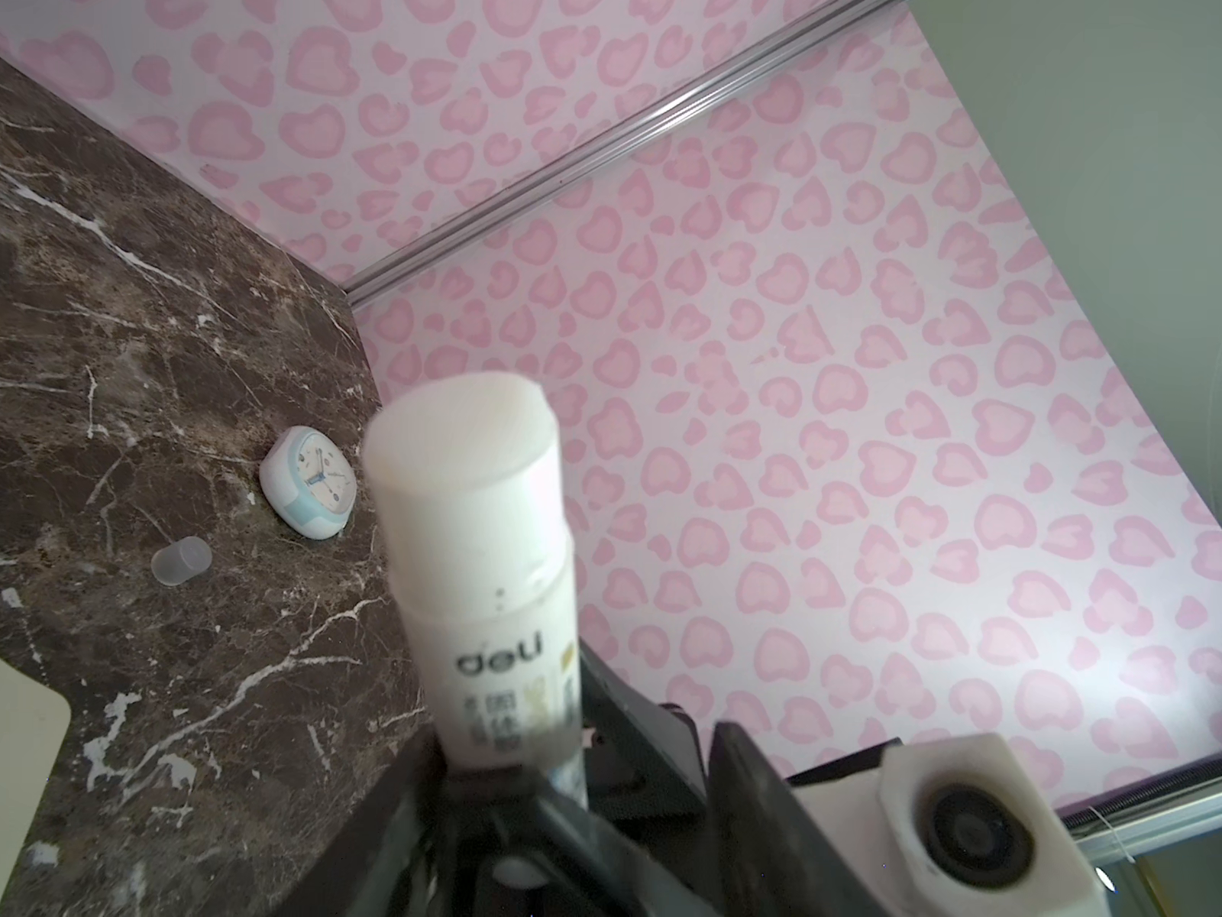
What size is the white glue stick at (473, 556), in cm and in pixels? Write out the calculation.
Physical size ≈ 5.6 cm
Edge pixels: (452, 376), (499, 766)
Size in the image = sqrt((499 - 452)^2 + (766 - 376)^2) = 393 px
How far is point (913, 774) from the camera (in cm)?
13.0
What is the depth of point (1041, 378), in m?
0.674
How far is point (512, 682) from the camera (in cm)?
7.2
